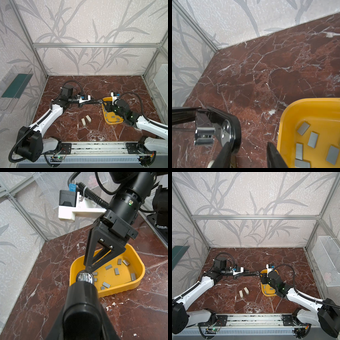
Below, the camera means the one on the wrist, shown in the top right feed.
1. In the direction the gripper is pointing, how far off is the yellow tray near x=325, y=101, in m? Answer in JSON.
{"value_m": 0.087}
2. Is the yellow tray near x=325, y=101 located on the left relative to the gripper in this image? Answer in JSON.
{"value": false}
